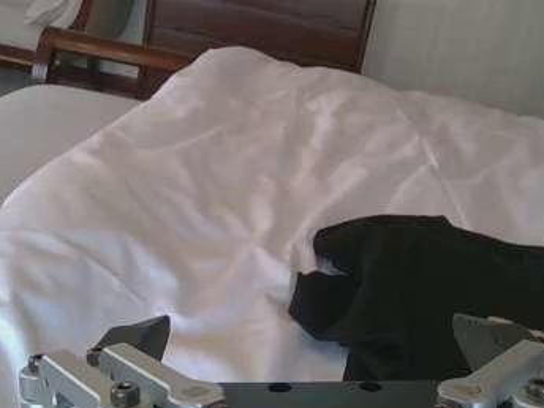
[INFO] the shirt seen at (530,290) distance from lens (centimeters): 60.0
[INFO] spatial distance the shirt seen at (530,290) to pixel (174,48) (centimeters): 286.0
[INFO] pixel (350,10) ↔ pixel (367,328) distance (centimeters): 288.7
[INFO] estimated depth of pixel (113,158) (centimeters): 64.5
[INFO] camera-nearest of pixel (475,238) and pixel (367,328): pixel (367,328)
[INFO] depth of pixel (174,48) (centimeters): 321.2
